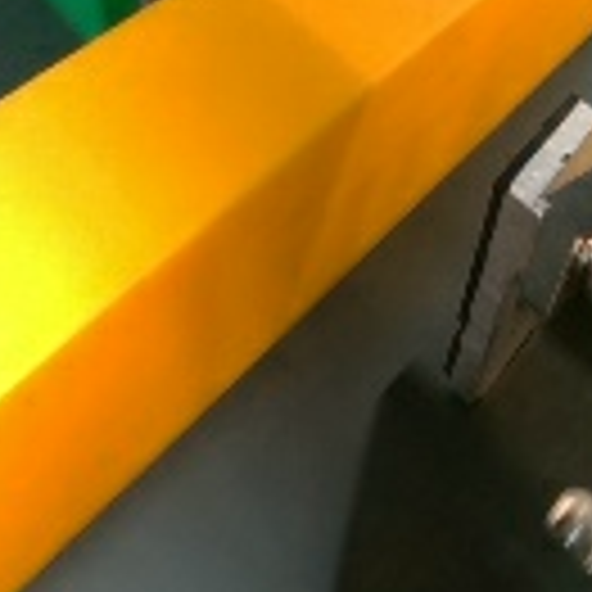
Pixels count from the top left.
> Please determine whether the surface at (418, 445) is closer to the camera than the surface at (142, 133).
yes
> Along the viewing direction, how far away is the surface at (314, 526)?
~12.1 centimetres
> How far off is the surface at (341, 237) from whoever took this picture?
~13.7 centimetres
> Estimate depth: the surface at (137, 377).
~10.7 centimetres
> What's the range from the camera to the surface at (70, 164)?
~10.5 centimetres
> What's the distance from my viewpoint to the surface at (264, 56)?
~12.0 centimetres
> how far away is the surface at (137, 377) from the surface at (264, 56)
~4.6 centimetres
> Please determine how far apart the surface at (142, 133) and the surface at (418, 445) are.
~6.0 centimetres
